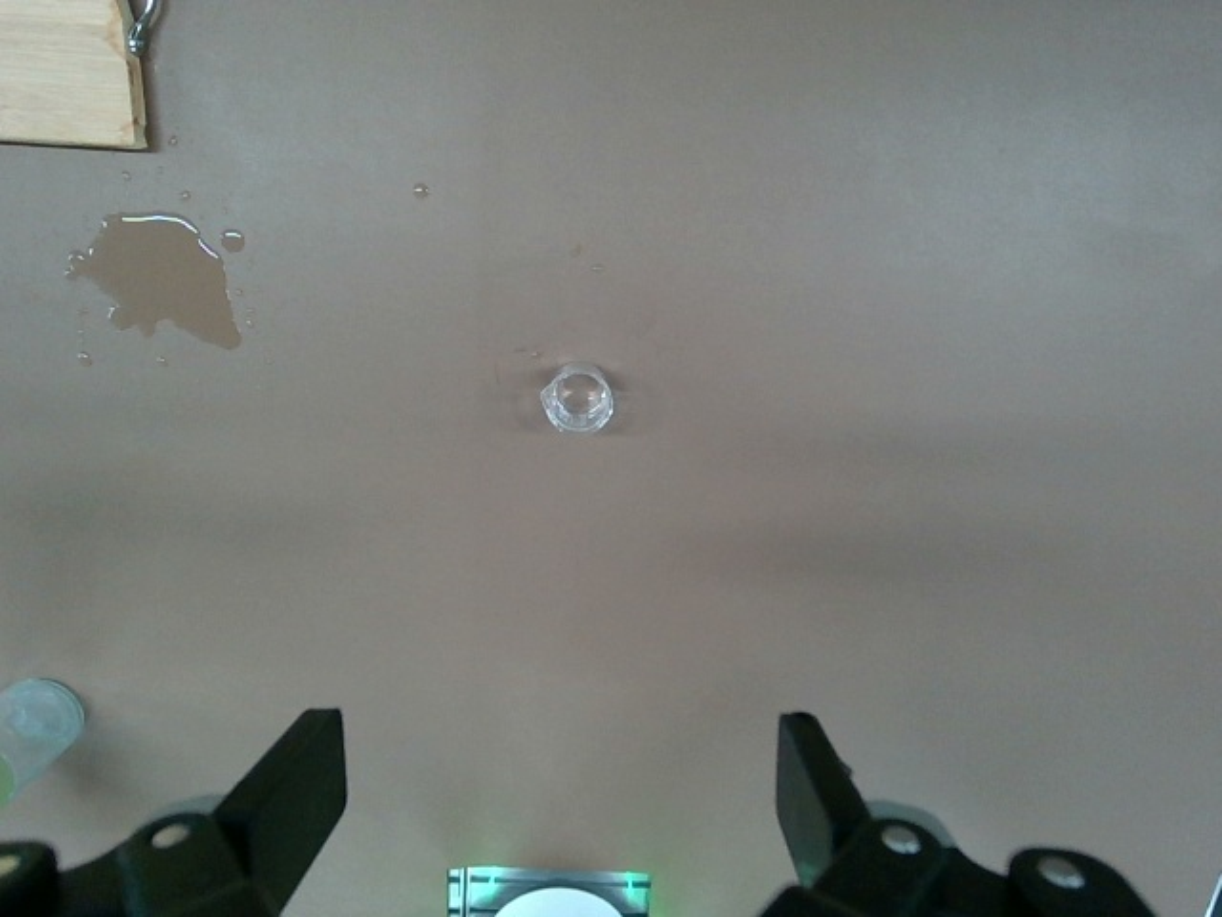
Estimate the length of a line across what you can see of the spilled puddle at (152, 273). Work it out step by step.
True span ~ 11.7 cm
Opposite edges: (69, 260), (225, 286)
Span in the image = sqrt((225 - 69)**2 + (286 - 260)**2) = 158 px
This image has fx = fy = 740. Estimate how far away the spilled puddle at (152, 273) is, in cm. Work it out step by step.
Distance from the camera = focal length * true span / span in the image = 740 * 11.7 / 158 = 54.8 cm
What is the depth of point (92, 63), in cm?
50.2
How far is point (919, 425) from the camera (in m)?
0.60
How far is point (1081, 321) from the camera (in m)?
0.59
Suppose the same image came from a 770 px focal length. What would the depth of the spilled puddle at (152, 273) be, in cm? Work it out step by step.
Distance from the camera = focal length * true span / span in the image = 770 * 11.7 / 158 = 57.0 cm
